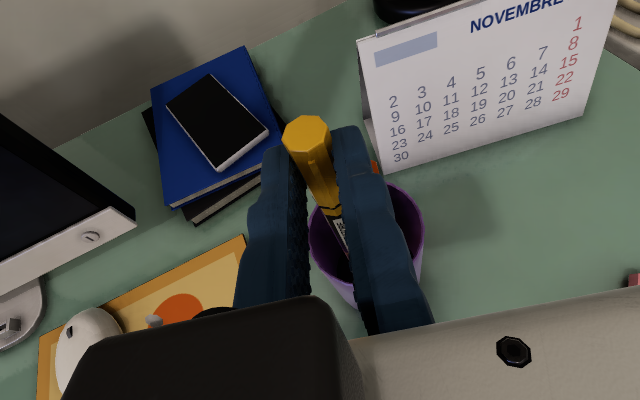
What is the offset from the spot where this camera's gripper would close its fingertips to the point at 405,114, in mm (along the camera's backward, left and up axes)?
(-161, -85, 62)

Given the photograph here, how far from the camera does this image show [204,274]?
33.4cm

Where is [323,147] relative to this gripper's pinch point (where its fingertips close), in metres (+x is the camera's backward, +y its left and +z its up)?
(0.022, -0.010, 0.003)

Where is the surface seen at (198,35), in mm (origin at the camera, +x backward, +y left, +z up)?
(-576, 212, 288)

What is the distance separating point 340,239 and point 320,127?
8.9 centimetres

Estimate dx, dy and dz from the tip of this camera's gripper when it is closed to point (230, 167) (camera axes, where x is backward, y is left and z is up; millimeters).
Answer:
(-219, 88, 20)

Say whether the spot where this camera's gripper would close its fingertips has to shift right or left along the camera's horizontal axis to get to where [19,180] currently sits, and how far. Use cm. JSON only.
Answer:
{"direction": "left", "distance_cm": 20.7}

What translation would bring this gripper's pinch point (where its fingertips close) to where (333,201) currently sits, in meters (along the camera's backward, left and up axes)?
(-0.009, -0.014, -0.016)

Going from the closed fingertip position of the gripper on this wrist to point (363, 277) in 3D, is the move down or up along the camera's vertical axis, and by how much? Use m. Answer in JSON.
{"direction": "down", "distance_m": 0.033}

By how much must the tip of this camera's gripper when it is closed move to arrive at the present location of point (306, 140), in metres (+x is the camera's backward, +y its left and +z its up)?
(0.023, -0.004, 0.005)

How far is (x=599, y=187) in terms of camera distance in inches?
11.30

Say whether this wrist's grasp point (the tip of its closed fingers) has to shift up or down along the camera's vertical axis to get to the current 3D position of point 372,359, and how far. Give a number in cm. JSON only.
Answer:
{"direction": "down", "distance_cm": 4.0}

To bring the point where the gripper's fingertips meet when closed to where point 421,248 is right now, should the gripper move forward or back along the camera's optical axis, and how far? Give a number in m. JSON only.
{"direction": "forward", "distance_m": 0.062}

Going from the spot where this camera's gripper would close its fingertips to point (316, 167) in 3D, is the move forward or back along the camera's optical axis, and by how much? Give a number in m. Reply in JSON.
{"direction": "back", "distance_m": 0.018}

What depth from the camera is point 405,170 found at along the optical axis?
0.340m

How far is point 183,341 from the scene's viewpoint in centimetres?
3.6

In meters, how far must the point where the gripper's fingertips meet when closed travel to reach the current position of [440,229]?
0.209

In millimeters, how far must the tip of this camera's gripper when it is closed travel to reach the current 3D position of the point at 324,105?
292
